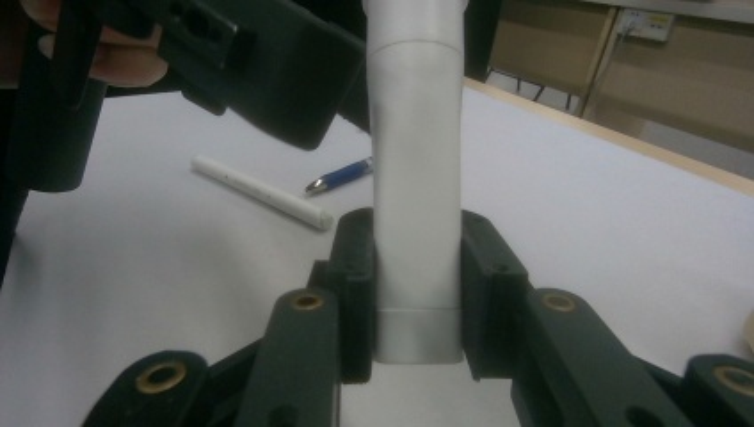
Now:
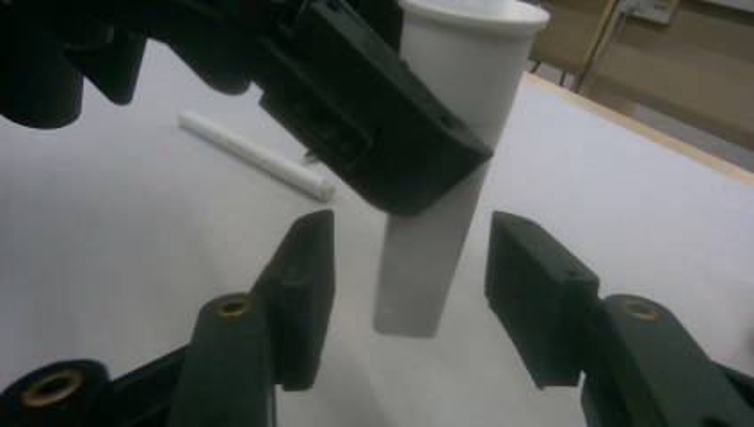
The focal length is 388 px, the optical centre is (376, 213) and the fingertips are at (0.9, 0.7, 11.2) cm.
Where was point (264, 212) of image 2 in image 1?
[271, 242]
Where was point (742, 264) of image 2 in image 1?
[736, 269]
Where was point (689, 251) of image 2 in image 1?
[680, 259]
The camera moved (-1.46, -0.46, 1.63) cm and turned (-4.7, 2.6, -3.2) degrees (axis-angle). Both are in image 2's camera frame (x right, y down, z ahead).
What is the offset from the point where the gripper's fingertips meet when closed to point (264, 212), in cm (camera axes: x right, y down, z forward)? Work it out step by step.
In image 1: (271, 242)
Lens distortion: small, but the parallax is too slight for a reliable depth
Depth ~ 22.8 cm
Right of the camera = (x - centre x) * depth / focal length = (264 - 376) * 22.8 / 388 = -6.6 cm
Down from the camera = (y - centre y) * depth / focal length = (212 - 213) * 22.8 / 388 = -0.1 cm
Offset = (right, down, depth) - fingertips = (-6.6, -0.1, 22.8) - (0.9, 0.7, 11.2) = (-7.5, -0.8, 11.6) cm
Would closing now pinch that exact spot? no
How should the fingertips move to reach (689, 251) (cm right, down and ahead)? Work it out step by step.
In image 1: (680, 259)
Lens distortion: small
With the camera's turn undone = (680, 259) rotated by (4.7, -2.6, 3.2) degrees = (648, 242)
Shift in x = 648 - 689 = -41 px
Pixels from centre = 648 - 376 = 272 px
Depth = (focal length * move right - pixels from centre * move ahead) / shift = (388 * (-1.46) - 272 * 1.63) / (-41) = (-566.48 - 443.36) / (-41) = -1009.84 / (-41) = 24.6 cm
Right of the camera ~ 20.1 cm
Down from the camera ~ 2.4 cm
Offset = (right, down, depth) - fingertips = (20.1, 2.4, 24.6) - (0.9, 0.7, 11.2) = (19.2, 1.7, 13.4) cm
Would closing now pinch that exact spot? no
